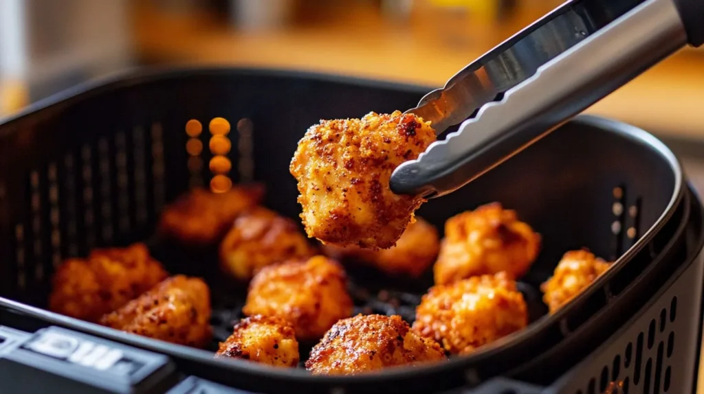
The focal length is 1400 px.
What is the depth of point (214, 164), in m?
0.585
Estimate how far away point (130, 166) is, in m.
0.561
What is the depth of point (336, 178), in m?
0.425
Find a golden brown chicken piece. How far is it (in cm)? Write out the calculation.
Location: (357, 178)
Edges: (324, 241), (396, 111)
Apparent size = sqrt((396 - 324)**2 + (241 - 111)**2) = 149 px
Real size ~ 4.5 cm
Distance from the camera = focal length * real size / apparent size = 1400 * 4.5 / 149 = 42.3 cm
